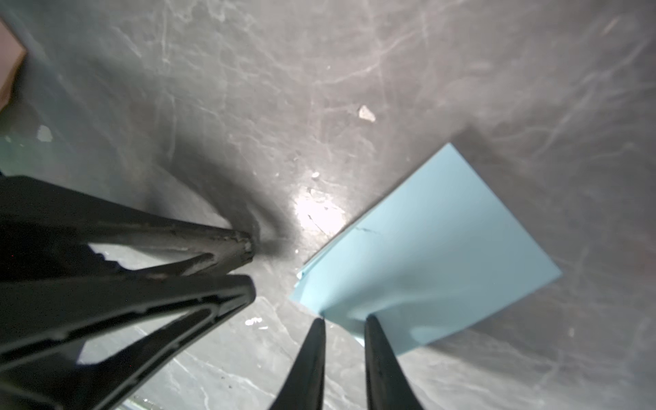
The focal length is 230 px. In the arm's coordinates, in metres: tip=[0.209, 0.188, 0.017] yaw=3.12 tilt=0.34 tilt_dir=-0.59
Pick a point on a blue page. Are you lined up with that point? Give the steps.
Blue page: pixel (438, 258)
Where the gripper would land: (342, 319)
Offset right in the image ≈ 0.035 m
Offset up in the image ≈ 0.034 m
Image right, in the arm's axes = (cos(yaw), sin(yaw)) = (cos(3.12), sin(3.12)) = (-1.000, 0.022)
Image up, in the arm's axes = (-sin(yaw), cos(yaw)) = (-0.022, -1.000)
Move = offset right × image right + offset up × image up = 0.035 × (-1.000, 0.022) + 0.034 × (-0.022, -1.000) = (-0.036, -0.033) m
Goal = tip + move = (0.209, 0.188) + (-0.036, -0.033) = (0.173, 0.155) m
Distance to move = √((-0.036)² + (-0.033)²) = 0.049 m
Lined up (within 0.02 m)? 0.049 ≥ 0.02, so no
